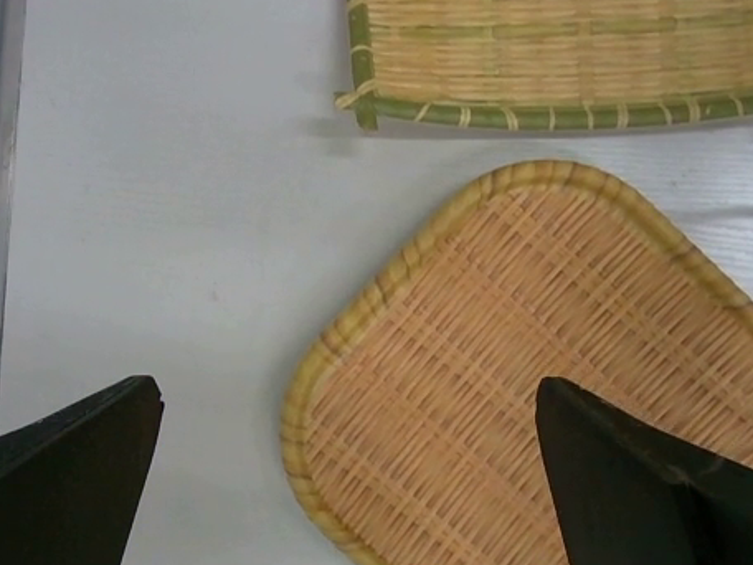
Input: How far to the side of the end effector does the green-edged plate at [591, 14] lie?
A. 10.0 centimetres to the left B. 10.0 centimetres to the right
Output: B
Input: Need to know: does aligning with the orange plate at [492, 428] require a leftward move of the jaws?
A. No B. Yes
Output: A
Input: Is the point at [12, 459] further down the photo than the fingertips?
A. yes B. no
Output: A
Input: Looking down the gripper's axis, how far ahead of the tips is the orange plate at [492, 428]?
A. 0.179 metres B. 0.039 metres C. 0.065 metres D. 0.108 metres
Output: C
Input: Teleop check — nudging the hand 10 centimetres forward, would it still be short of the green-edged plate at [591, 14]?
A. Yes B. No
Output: A
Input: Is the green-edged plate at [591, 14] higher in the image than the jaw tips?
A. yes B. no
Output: A
